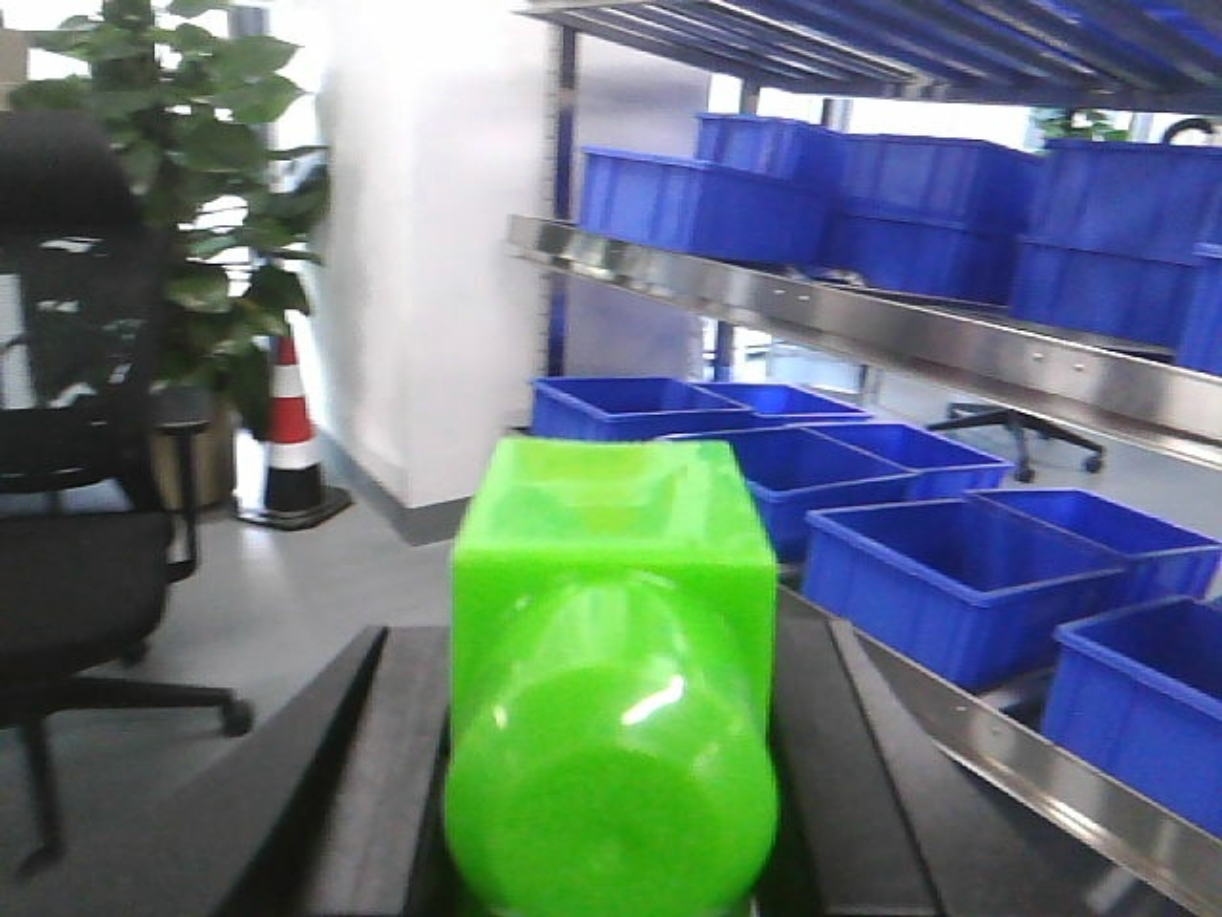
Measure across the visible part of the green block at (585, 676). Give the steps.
True size ≈ 3.0 cm
Endpoints: (451, 676), (774, 676)
Size in pixels = 774 − 451 = 323 px
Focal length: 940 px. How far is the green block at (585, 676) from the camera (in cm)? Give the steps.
Distance from the camera = focal length × true size ÷ size in pixels = 940 × 3.0 ÷ 323 = 8.7 cm
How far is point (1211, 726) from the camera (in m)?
1.11
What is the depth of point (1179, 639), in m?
1.41
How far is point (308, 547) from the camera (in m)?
2.42
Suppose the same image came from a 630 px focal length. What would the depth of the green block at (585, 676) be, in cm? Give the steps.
Distance from the camera = focal length × true size ÷ size in pixels = 630 × 3.0 ÷ 323 = 5.9 cm
